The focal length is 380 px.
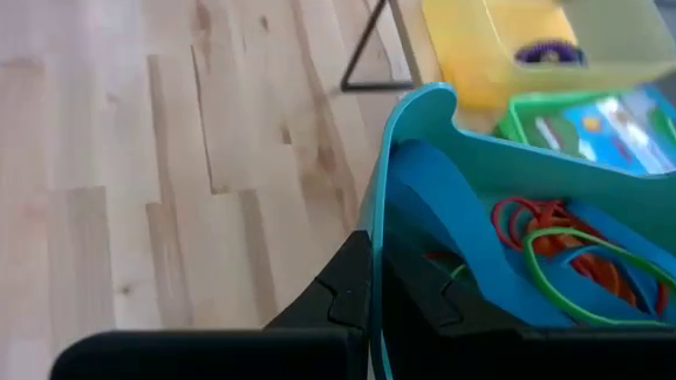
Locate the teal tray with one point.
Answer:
[521,214]

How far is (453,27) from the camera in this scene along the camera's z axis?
11.22 inches

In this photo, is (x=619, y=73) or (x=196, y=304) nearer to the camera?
(x=619, y=73)

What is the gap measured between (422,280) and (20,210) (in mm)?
367

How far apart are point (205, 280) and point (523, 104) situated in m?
0.292

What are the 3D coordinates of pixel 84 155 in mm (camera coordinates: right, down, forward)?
(-226, -31, 343)

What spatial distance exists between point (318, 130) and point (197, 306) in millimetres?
213

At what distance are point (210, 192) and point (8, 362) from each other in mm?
193

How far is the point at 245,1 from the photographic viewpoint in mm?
443

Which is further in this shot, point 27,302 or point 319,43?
point 319,43

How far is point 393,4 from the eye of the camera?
0.321 metres

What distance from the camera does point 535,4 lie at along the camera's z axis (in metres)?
0.371

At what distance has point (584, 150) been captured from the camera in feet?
0.813

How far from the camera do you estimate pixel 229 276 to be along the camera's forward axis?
1.151 ft

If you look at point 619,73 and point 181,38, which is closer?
point 619,73

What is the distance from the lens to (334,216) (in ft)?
1.309

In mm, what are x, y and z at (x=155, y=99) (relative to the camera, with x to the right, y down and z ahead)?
(-179, -89, 377)

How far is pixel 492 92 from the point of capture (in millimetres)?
281
